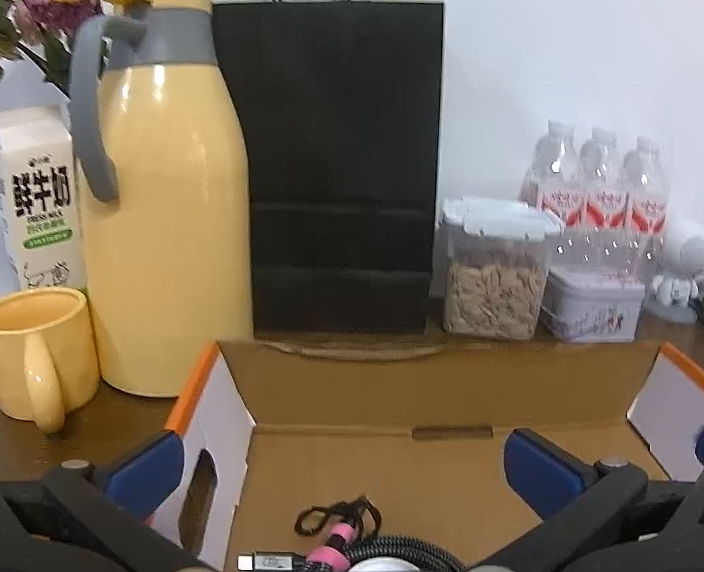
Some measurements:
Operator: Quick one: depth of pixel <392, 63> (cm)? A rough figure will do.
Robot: About 43 centimeters from the camera.
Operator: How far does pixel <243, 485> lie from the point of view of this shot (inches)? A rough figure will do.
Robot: The camera is 11 inches from pixel <243, 485>.
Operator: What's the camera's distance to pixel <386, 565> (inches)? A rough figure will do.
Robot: That's 8 inches.
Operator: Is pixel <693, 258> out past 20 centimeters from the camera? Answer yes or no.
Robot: yes
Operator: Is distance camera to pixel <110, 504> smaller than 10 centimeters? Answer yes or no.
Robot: yes
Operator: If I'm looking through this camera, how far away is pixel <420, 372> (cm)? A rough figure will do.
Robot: The camera is 32 centimeters from pixel <420, 372>.
